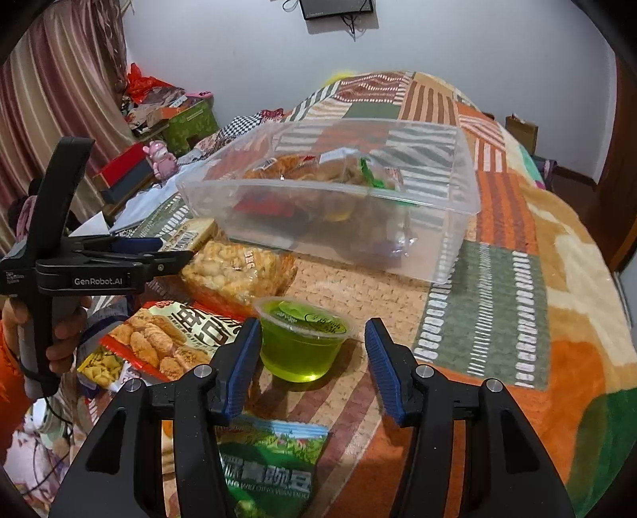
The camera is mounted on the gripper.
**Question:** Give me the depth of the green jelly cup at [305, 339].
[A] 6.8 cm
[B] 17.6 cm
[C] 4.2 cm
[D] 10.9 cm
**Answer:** [D]

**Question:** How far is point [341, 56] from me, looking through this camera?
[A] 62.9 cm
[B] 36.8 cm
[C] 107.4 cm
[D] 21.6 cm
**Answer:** [C]

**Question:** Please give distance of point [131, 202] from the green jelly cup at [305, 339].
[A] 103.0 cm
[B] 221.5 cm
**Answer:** [A]

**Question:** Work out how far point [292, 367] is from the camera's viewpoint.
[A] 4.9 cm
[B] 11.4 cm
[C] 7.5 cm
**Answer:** [B]

